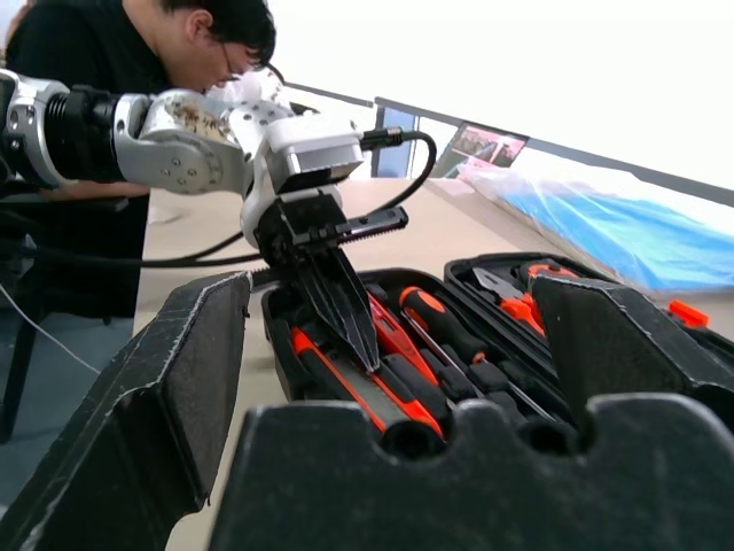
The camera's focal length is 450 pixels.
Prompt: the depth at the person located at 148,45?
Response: 846 millimeters

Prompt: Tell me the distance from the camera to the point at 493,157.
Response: 1043 millimeters

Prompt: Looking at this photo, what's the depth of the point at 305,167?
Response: 220 millimeters

